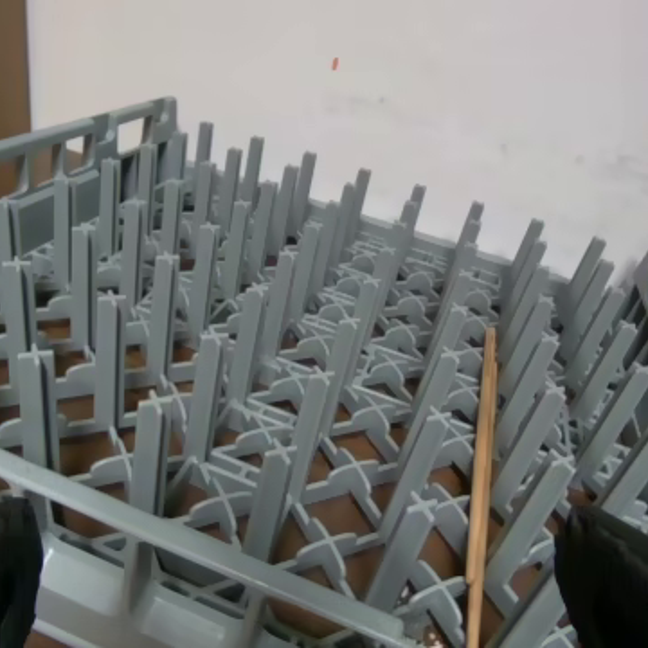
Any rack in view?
yep

